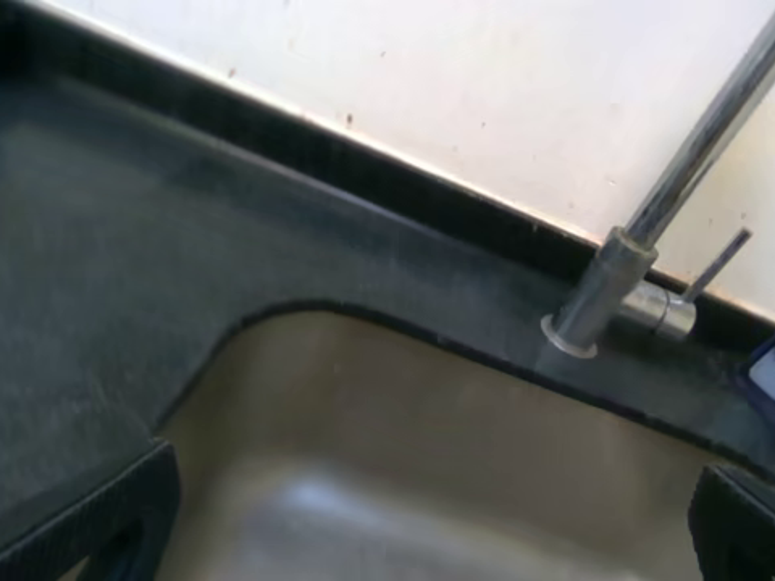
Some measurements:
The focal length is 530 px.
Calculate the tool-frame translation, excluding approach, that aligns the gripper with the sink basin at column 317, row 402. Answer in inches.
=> Go 3.4 in to the left and 6.3 in down.
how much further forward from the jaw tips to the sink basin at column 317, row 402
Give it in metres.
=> 0.214 m in the pointing direction.
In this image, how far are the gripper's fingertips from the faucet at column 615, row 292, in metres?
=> 0.306 m.
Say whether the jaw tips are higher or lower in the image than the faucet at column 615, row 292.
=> The jaw tips are lower in the image.
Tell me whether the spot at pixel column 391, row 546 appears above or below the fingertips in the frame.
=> In the frame, the spot at pixel column 391, row 546 is below the fingertips.
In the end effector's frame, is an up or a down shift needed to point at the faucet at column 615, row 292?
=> In the gripper's frame, pointing straight at the faucet at column 615, row 292 requires the gripper to move down.
